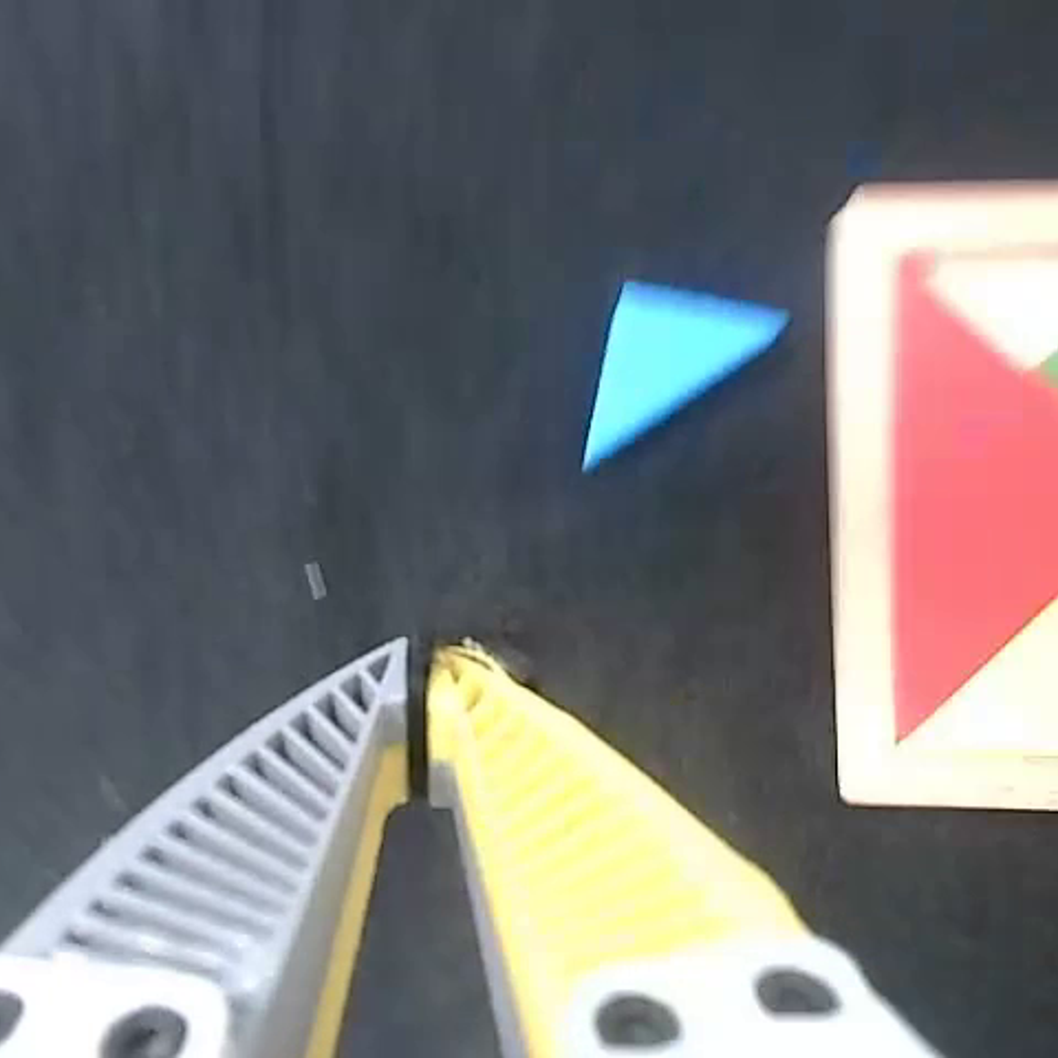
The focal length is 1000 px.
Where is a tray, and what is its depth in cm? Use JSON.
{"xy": [858, 508], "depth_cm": 19.9}
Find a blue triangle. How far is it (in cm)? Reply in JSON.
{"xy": [671, 366], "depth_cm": 20.6}
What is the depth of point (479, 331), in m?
0.22
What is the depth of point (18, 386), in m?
0.24
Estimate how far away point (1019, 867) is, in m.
0.20
